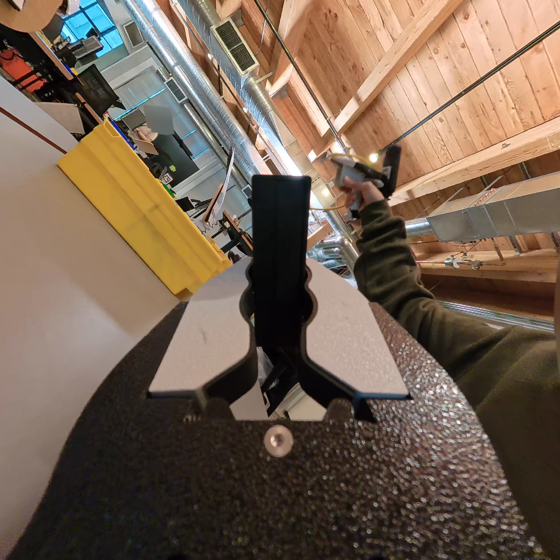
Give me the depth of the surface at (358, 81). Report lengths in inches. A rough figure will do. 114 in.
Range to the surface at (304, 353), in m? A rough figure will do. 0.07 m.
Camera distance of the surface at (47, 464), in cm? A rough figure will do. 10 cm.
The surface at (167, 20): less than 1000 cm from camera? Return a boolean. True
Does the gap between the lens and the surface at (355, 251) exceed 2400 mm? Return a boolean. True
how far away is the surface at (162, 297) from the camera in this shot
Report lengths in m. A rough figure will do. 0.36 m.
